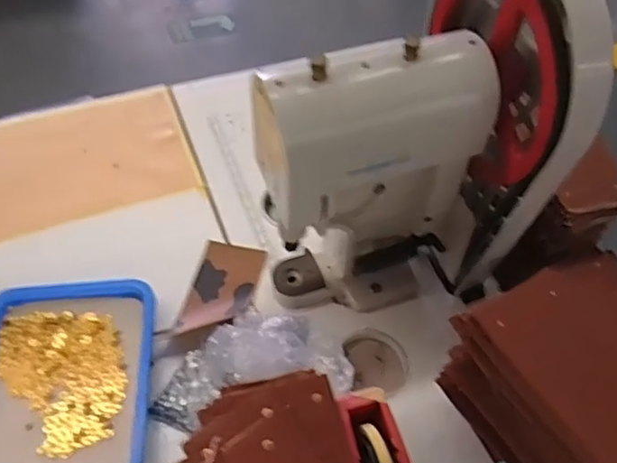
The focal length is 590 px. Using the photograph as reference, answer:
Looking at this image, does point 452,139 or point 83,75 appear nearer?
point 452,139

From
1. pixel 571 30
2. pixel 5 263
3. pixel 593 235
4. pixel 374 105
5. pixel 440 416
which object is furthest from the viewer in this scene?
pixel 5 263

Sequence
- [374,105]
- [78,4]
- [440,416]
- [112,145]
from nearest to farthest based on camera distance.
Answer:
[374,105], [440,416], [112,145], [78,4]

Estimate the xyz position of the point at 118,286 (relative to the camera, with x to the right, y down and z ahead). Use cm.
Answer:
(-26.0, 7.6, 82.4)

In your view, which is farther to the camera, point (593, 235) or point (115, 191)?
point (115, 191)

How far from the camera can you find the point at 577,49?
1.742 feet

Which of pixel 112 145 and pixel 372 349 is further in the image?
pixel 112 145

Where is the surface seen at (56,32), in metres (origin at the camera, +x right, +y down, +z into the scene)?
(-0.937, -0.741, 2.311)

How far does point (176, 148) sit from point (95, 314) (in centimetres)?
32.3

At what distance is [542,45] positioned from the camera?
0.554m

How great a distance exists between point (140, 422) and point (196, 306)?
182mm

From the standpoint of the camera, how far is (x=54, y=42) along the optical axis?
2308mm

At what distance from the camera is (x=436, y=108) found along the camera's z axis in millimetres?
634

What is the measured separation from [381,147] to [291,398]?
29.6 centimetres

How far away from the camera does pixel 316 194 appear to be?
69.9 cm

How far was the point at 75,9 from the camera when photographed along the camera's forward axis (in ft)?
7.700

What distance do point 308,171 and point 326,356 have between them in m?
0.237

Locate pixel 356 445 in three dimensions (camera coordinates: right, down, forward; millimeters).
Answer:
(54, 238, 642)

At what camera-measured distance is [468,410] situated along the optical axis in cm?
61.8

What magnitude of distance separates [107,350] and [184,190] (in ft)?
0.955

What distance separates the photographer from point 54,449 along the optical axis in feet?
2.333

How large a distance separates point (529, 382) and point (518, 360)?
0.076ft

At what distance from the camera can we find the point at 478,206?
0.830 metres
